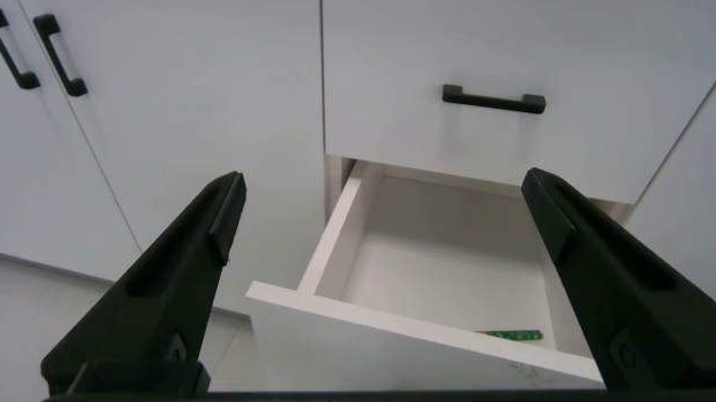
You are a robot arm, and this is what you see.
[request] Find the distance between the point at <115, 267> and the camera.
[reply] Approximately 761 millimeters.
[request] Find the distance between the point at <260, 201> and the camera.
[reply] Approximately 556 millimeters.
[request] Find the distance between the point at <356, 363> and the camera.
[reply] Approximately 348 millimeters.
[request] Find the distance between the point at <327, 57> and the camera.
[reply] Approximately 410 millimeters.
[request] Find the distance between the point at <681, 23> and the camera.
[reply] Approximately 324 millimeters.
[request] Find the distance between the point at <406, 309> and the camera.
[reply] Approximately 517 millimeters.
